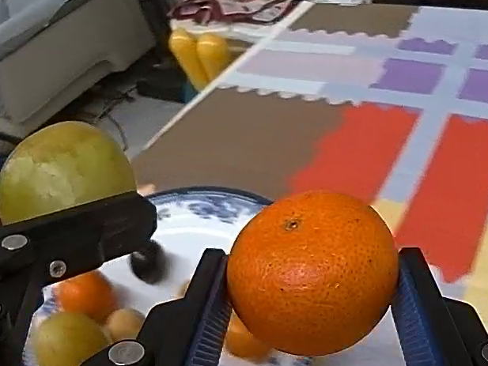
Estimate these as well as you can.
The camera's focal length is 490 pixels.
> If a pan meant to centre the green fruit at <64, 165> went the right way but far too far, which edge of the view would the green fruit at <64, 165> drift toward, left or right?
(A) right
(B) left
A
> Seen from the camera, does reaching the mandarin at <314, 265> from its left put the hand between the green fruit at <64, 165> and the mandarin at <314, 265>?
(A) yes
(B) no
A
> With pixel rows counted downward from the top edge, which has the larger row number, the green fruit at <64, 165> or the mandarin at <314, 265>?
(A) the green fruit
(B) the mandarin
B
